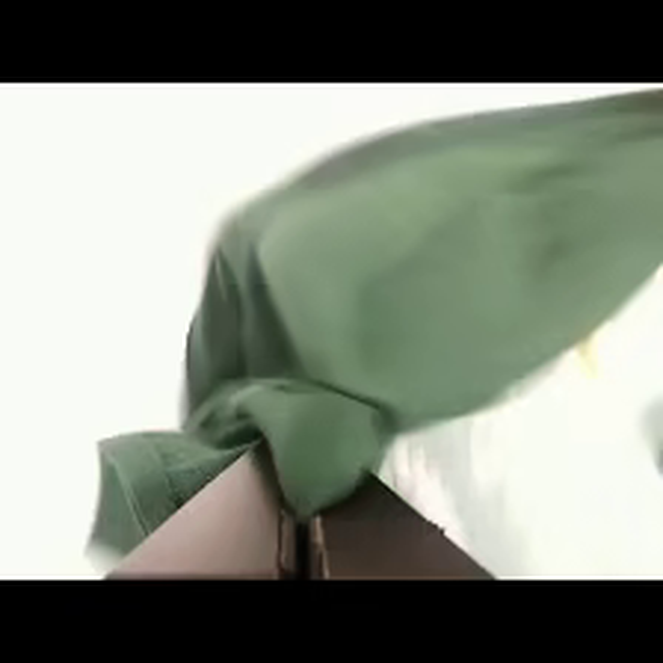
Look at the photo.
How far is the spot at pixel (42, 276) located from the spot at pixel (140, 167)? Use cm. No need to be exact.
12
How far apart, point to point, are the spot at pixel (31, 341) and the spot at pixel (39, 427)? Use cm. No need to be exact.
6
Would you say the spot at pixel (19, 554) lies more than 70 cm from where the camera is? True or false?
false
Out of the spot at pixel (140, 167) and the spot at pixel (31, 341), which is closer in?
spot at pixel (31, 341)
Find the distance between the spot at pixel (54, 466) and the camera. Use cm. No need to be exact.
44
